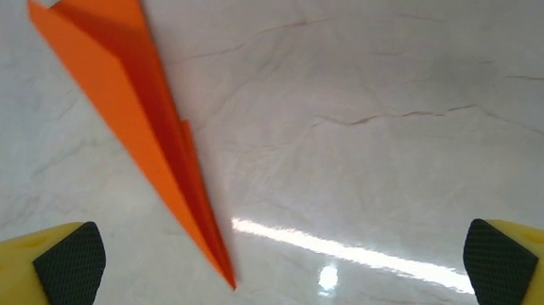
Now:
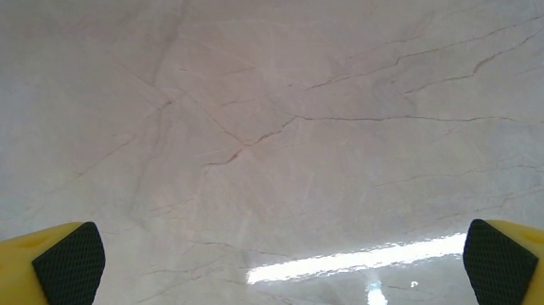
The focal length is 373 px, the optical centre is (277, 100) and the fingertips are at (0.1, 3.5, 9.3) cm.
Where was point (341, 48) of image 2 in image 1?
out of view
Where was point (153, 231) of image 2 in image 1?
[216, 165]
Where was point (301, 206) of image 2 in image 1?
[425, 215]
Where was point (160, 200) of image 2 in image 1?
[240, 134]
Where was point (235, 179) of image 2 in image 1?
[350, 149]
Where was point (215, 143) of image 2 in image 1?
[343, 95]
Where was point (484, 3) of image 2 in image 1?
out of view
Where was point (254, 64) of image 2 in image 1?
[447, 17]
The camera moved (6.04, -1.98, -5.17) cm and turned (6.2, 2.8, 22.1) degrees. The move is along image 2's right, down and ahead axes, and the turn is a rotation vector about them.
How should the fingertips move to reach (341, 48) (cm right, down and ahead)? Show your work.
Match in image 1: out of view, so can't triangulate
Depth by eye ≈ 19.3 cm
Right of the camera = (x - centre x) * depth / focal length = (341 - 277) * 19.3 / 373 = 3.3 cm
Down from the camera = (y - centre y) * depth / focal length = (48 - 100) * 19.3 / 373 = -2.7 cm
From the fingertips = (right, down, depth) - fingertips = (3.3, -2.7, 19.3) - (0.1, 3.5, 9.3) = (3.2, -6.2, 10.0) cm
If I closed now, would that point be between the fingertips? no
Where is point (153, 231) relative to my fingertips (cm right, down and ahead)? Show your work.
Match in image 1: (216, 165)
Lens distortion: small
Corrected for the turn = (216, 165) rotated by (-6.2, -2.8, -22.1) degrees = (234, 230)
Disparity in x = 234 - 153 = 81 px
Pixels from centre = 234 - 277 = -43 px
Depth = (focal length * move right - pixels from centre * move ahead) / disparity = (373 * 6.04 - (-43) * (-5.17)) / 81 = (2252.92 - 222.31) / 81 = 2030.61 / 81 = 25.1 cm
Right of the camera = (x - centre x) * depth / focal length = (153 - 277) * 25.1 / 373 = -8.3 cm
Down from the camera = (y - centre y) * depth / focal length = (231 - 100) * 25.1 / 373 = 8.8 cm
From the fingertips = (right, down, depth) - fingertips = (-8.3, 8.8, 25.1) - (0.1, 3.5, 9.3) = (-8.4, 5.3, 15.8) cm
If I closed now, would that point be between the fingertips? no
